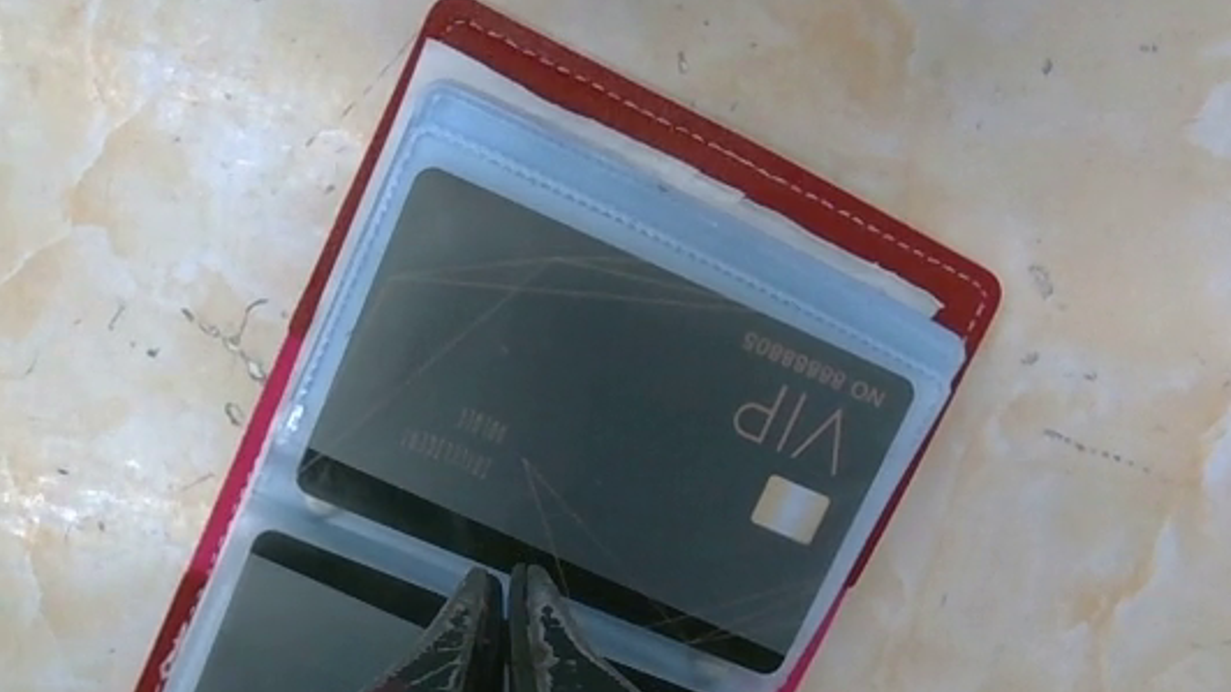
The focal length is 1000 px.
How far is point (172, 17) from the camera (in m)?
0.153
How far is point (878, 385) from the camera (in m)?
0.159
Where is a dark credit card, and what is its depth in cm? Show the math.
Location: (584, 424)
Endpoints: (357, 325), (850, 525)
Apparent span = sqrt((850 - 357)**2 + (525 - 325)**2) = 532 px
Real span ~ 8.5 cm
Distance from the camera = focal length * real span / apparent span = 1000 * 8.5 / 532 = 16.0 cm
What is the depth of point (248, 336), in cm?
16.2
